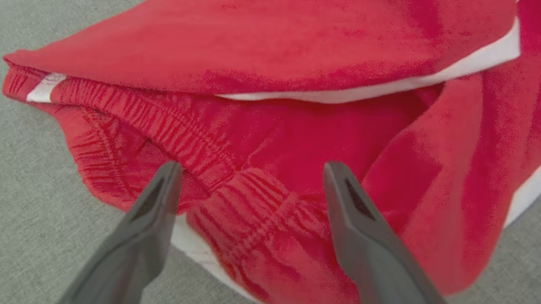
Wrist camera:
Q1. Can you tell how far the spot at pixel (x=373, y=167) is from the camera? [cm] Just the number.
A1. 13.6

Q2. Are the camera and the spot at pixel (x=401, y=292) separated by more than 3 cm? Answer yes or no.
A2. yes

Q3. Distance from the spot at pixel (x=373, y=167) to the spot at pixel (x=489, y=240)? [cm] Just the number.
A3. 4.6

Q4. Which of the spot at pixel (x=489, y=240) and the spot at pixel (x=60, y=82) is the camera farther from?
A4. spot at pixel (x=60, y=82)

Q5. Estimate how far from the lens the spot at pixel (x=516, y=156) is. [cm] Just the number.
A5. 13.7

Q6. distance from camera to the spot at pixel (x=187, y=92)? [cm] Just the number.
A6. 15.7

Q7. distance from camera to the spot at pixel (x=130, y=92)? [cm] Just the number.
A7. 15.8

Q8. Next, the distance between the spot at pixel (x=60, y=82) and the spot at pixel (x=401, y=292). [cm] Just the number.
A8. 16.9

